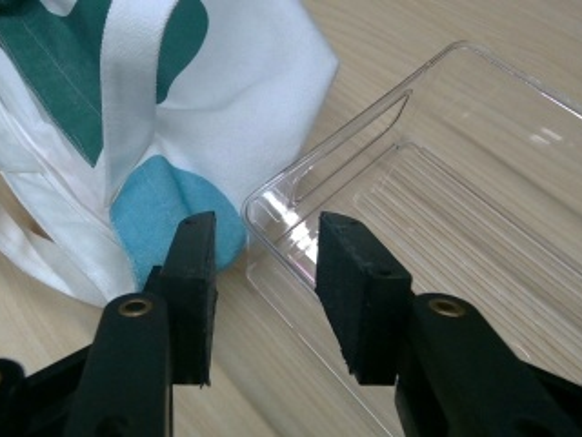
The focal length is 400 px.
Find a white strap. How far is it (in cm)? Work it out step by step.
Location: (137, 19)
Opposite edges: (102, 90), (154, 100)
Size in pixels = √((154 - 102)² + (100 - 90)²) = 53 px
Actual size ≈ 2.1 cm
Distance = focal length · actual size / size in pixels = 400 · 2.1 / 53 = 15.8 cm
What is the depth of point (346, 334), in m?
0.084
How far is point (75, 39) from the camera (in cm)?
26.6
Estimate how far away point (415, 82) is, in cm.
19.3
